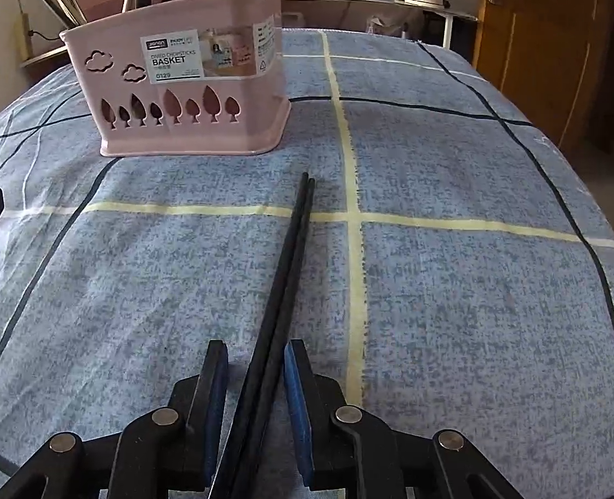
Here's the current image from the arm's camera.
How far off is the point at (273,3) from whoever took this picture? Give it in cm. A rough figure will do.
18cm

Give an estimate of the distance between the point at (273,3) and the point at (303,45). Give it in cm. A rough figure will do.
27cm

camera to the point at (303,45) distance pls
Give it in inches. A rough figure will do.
16in

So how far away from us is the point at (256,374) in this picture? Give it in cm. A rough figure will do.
12cm

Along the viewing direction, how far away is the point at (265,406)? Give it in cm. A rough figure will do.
11cm

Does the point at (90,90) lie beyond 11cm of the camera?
yes

